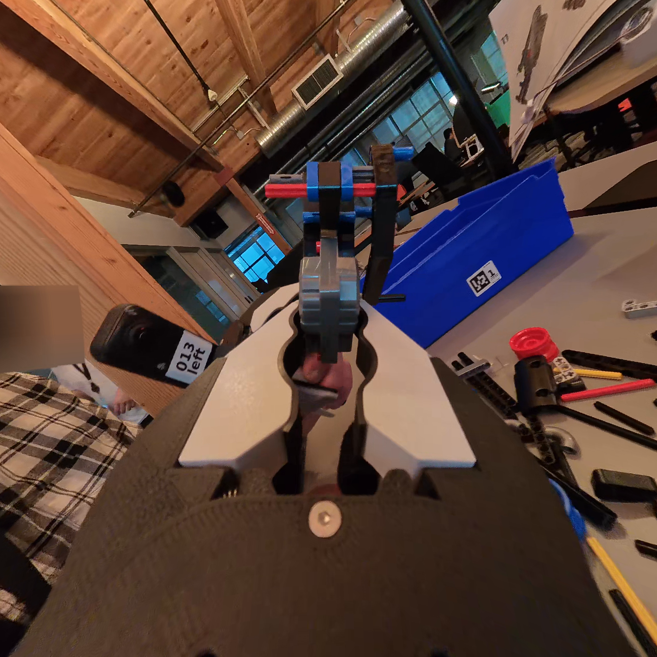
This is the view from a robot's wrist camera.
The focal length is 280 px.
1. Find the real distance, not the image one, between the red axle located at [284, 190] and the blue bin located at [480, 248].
0.326 m
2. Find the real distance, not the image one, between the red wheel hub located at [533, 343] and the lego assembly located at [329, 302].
0.234 m
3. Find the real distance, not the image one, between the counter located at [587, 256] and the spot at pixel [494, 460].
0.371 m
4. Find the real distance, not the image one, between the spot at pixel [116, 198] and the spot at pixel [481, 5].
6.898 m
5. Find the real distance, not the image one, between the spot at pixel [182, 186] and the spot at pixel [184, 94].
1.667 m
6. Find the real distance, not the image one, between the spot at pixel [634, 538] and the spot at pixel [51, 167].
4.382 m
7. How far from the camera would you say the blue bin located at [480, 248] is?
0.347 m
